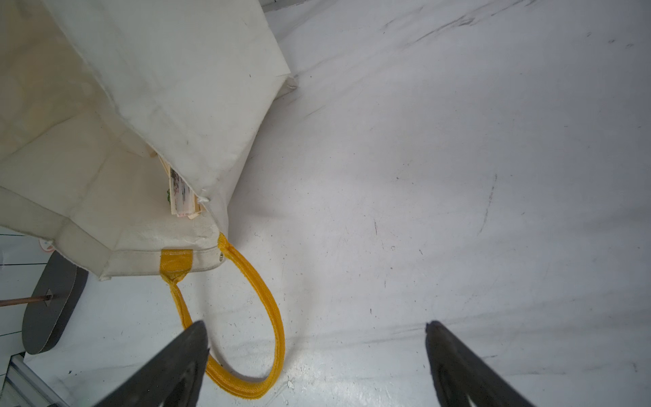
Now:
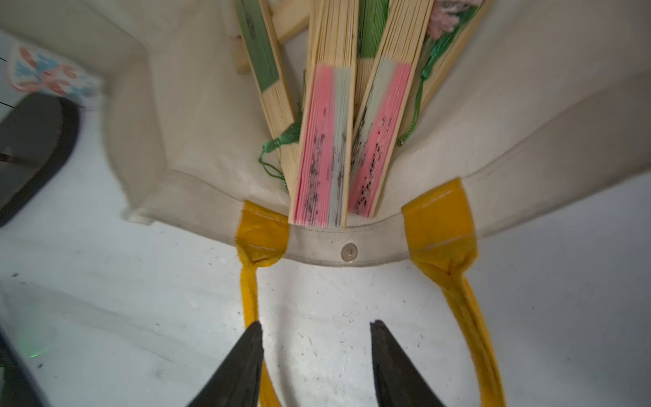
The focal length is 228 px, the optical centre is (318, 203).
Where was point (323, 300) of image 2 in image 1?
[236, 299]
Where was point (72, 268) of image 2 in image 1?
[103, 349]
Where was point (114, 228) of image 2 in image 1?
[121, 312]
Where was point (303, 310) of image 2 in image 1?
[227, 310]
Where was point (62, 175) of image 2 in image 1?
[84, 293]
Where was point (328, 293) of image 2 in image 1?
[237, 294]
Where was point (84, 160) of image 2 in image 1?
[94, 277]
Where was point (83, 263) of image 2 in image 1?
[108, 343]
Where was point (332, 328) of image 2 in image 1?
[243, 313]
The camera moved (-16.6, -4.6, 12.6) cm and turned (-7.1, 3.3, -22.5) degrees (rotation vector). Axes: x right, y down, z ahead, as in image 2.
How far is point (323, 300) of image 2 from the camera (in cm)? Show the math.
Same point in image 1: (236, 299)
Lens distortion: small
Without the rotation = (236, 299) rotated by (7.1, -3.3, 22.5) degrees = (199, 230)
Disparity in x = 199 - 323 = -124 px
Pixels from centre = 199 - 318 = -119 px
Depth = (focal length * move right - pixels from centre * move ahead) / disparity = (228 * (-16.6) - (-119) * 12.6) / (-124) = (-3784.8 - (-1499.4)) / (-124) = -2285.4 / (-124) = 18.4 cm
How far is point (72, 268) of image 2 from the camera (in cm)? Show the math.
Same point in image 1: (103, 349)
Lens distortion: small, but non-square pixels can throw off triangulation
Depth by eye ≈ 26.6 cm
